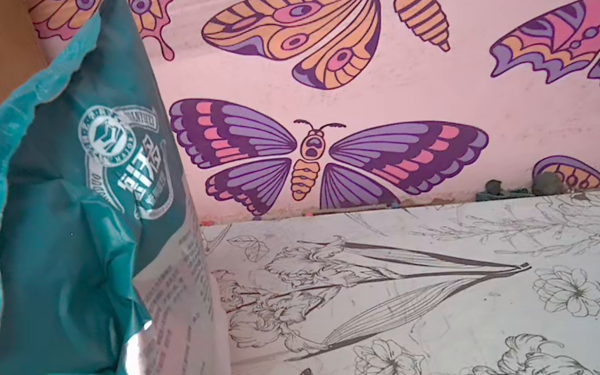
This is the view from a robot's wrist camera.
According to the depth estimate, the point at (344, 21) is 57.8 cm from the camera.
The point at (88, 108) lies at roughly 16.8 cm from the camera.
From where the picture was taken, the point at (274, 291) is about 50.6 cm away.
